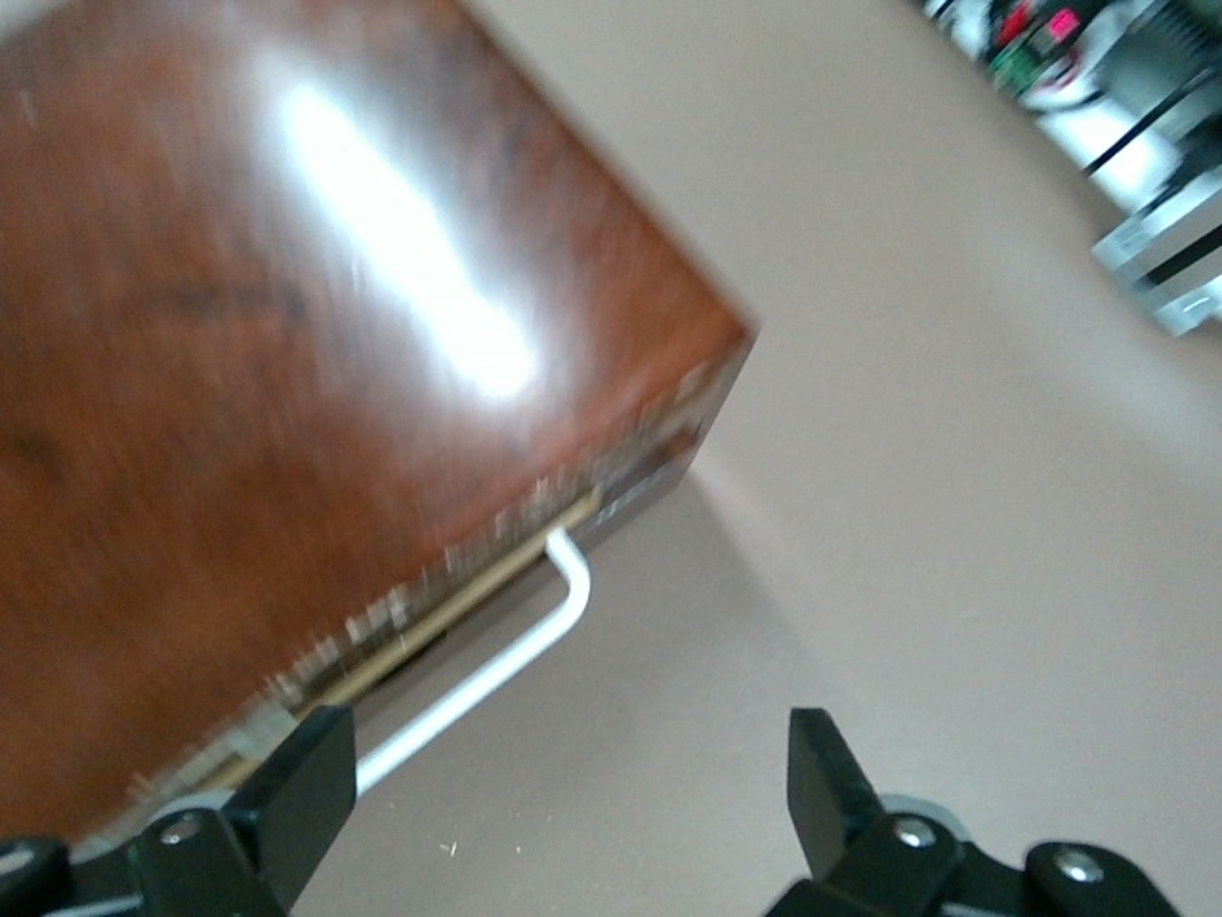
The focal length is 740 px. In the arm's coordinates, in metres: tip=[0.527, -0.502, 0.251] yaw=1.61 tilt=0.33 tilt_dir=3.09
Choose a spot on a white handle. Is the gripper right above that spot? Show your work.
White handle: at (545, 635)
Spot straight below the gripper: (588, 688)
Gap right in the picture: about -0.013 m
Gap up in the picture: about 0.027 m
Picture right, in the arm's axes = (cos(yaw), sin(yaw)) = (cos(1.61), sin(1.61)) = (-0.039, 0.999)
Picture up, in the arm's axes = (-sin(yaw), cos(yaw)) = (-0.999, -0.039)
Move = gap right * picture right + gap up * picture up = -0.013 * (-0.039, 0.999) + 0.027 * (-0.999, -0.039) = (-0.026, -0.014) m
New position = tip + move = (0.527, -0.502) + (-0.026, -0.014) = (0.501, -0.516) m
Length of the move = sqrt((-0.026)^2 + (-0.014)^2) = 0.030 m
Lined up (within 0.02 m)? 0.030 >= 0.02, so no
